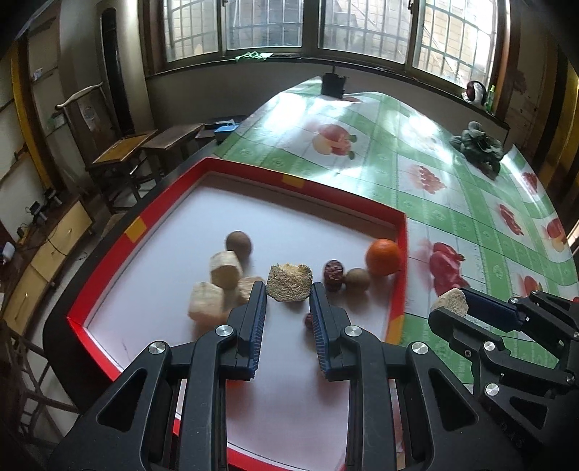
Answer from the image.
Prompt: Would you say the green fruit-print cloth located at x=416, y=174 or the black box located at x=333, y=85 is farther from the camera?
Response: The black box.

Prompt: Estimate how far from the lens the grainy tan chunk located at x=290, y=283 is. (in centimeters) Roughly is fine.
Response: Approximately 12 centimeters.

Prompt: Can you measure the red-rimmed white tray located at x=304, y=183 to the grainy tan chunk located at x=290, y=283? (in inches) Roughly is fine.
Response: Close to 6 inches.

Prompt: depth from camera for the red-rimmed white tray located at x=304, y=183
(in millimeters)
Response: The depth is 249 millimeters.

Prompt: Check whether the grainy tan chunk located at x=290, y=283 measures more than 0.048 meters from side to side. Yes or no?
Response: No.

